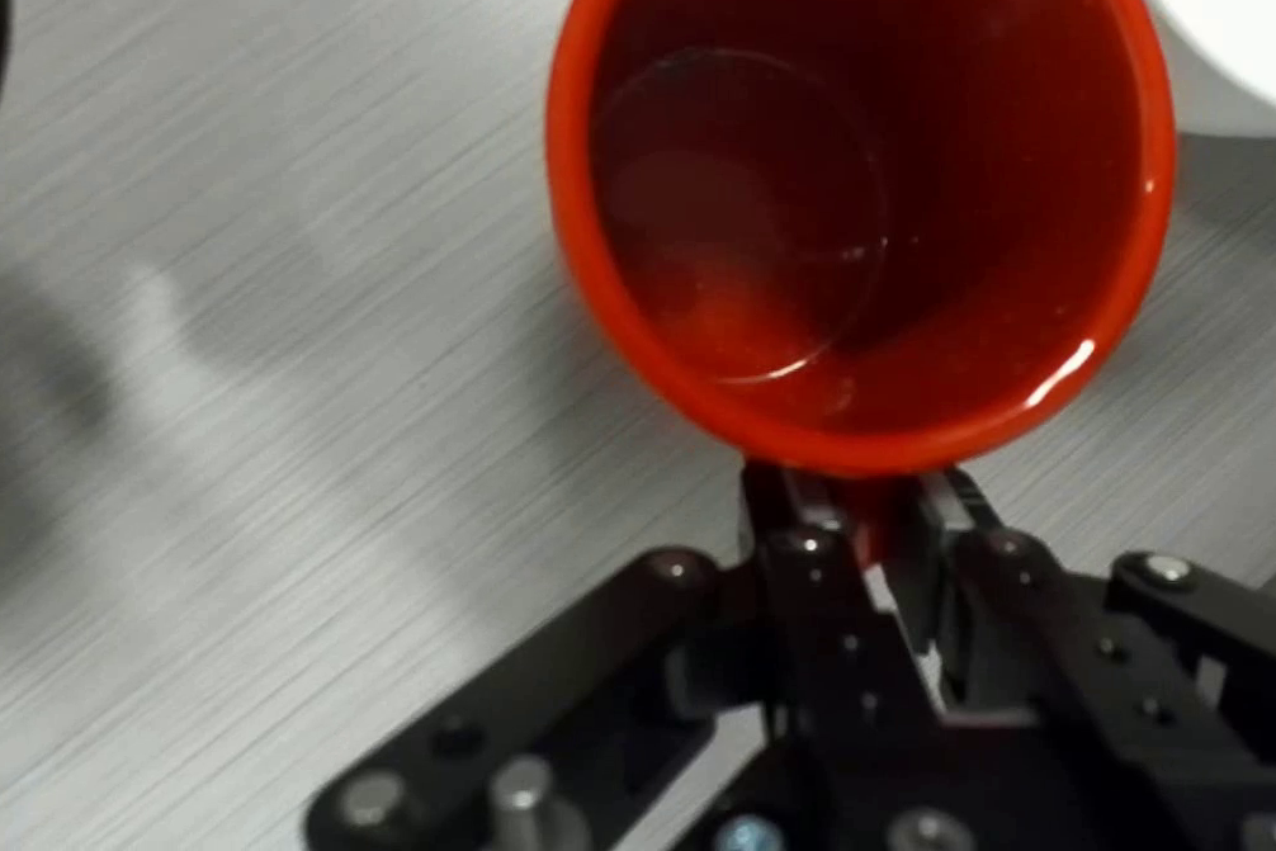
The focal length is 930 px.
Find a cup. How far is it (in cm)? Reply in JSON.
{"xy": [863, 132], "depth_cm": 20.3}
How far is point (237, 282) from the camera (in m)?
0.225
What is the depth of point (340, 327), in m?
0.230
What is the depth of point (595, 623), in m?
0.108
